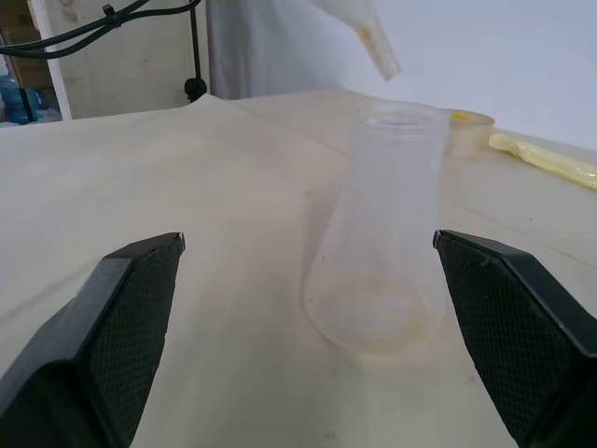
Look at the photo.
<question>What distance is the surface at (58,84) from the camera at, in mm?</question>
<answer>927 mm.</answer>
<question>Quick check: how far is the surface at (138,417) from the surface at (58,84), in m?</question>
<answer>1.093 m.</answer>
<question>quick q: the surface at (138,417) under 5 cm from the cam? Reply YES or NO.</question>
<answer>NO.</answer>
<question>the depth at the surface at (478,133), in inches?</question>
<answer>20.9 in.</answer>
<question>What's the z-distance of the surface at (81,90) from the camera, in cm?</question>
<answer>95.8 cm.</answer>
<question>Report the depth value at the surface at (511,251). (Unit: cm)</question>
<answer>7.6 cm.</answer>
